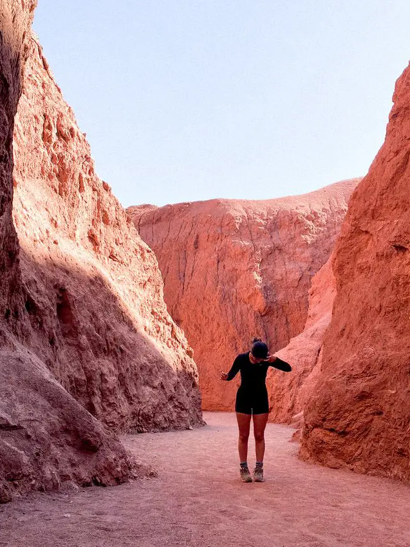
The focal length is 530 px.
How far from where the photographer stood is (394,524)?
394 centimetres

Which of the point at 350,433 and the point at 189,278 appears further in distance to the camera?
the point at 189,278

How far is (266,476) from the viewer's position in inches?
230

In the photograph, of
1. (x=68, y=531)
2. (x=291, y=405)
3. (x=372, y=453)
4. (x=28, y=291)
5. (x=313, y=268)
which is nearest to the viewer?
(x=68, y=531)

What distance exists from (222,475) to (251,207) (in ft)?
77.1

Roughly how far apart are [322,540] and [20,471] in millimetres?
2420

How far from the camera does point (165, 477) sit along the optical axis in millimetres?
5569

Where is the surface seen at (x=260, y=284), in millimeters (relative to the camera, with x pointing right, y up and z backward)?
(2662, -524, -25360)

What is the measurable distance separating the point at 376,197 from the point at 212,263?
62.6ft

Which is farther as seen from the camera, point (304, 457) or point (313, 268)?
point (313, 268)

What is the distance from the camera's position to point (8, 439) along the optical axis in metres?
4.45

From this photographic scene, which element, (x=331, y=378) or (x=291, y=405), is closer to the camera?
(x=331, y=378)

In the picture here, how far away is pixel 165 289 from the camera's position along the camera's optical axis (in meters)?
27.0

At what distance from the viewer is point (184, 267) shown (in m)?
27.5

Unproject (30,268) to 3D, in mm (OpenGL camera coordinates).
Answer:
(-2930, 77, -8846)

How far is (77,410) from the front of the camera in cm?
535

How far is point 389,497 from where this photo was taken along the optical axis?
5002 mm

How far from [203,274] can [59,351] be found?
17.8m

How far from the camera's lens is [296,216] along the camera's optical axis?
27.1 metres

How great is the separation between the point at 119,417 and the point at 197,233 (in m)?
18.7

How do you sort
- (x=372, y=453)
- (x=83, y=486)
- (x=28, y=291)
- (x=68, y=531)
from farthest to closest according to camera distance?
(x=28, y=291)
(x=372, y=453)
(x=83, y=486)
(x=68, y=531)

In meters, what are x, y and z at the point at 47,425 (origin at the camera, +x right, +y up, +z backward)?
(-1.47, -1.42, -4.95)

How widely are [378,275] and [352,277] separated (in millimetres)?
802
